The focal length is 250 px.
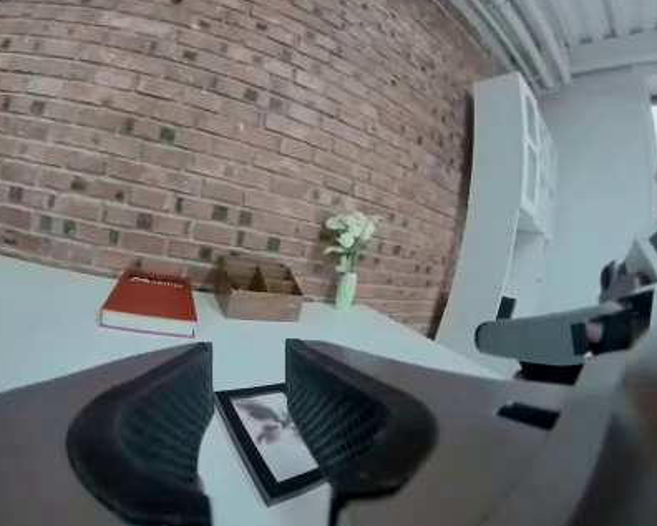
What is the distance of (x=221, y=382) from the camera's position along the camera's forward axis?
1.050 feet

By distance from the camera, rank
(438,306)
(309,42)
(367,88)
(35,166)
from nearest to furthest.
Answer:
(35,166)
(309,42)
(367,88)
(438,306)

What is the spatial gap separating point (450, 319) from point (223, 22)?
1.475 metres

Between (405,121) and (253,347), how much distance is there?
0.982 metres

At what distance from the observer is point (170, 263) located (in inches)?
21.87

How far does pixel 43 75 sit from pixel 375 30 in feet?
3.745

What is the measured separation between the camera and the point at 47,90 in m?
0.255

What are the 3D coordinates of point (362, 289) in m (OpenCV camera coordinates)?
(0.128, 0.099, 0.972)

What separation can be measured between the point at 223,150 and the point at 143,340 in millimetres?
497

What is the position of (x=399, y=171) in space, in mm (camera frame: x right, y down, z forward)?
(285, -344, 960)

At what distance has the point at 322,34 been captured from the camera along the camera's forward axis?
650 millimetres

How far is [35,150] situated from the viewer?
0.927ft

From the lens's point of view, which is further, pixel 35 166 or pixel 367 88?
pixel 367 88

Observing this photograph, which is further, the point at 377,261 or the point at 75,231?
the point at 377,261

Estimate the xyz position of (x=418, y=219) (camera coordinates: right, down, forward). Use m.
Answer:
(0.390, -0.175, 1.087)

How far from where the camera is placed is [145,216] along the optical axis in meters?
0.491

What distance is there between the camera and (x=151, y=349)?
1.029 feet

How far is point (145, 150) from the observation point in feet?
1.480

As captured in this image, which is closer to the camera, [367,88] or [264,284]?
[264,284]

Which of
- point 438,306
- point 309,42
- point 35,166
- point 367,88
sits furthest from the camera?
point 438,306

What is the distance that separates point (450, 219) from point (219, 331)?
118.2 cm

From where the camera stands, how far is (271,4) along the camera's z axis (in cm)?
52.6

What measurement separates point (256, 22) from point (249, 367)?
89.1 cm
